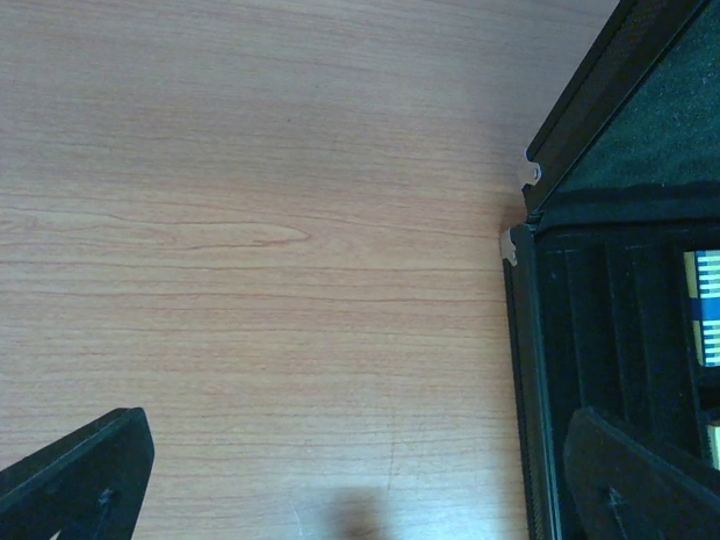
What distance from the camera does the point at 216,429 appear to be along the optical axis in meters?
0.246

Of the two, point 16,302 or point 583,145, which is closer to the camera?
point 583,145

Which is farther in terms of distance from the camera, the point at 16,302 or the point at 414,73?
the point at 414,73

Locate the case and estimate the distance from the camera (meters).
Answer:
[534, 375], 0.235 meters

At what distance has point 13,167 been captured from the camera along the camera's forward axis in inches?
9.83

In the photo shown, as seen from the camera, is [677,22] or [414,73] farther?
[414,73]

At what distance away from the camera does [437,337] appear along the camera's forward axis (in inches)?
10.46

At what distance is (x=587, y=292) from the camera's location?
0.260 meters

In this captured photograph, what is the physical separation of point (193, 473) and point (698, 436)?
0.914ft

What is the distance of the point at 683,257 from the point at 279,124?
24.5 centimetres

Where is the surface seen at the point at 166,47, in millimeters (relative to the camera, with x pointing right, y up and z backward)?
(-115, 133, -268)

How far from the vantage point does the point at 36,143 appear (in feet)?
0.829

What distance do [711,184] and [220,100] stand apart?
10.81 inches

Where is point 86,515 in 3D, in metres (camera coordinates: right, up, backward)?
(-0.048, -0.043, -0.077)

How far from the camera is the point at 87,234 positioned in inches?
9.85

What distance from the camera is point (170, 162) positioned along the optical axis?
0.260m

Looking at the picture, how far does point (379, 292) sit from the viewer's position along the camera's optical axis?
0.265m

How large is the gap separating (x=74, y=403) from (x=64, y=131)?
0.499 ft
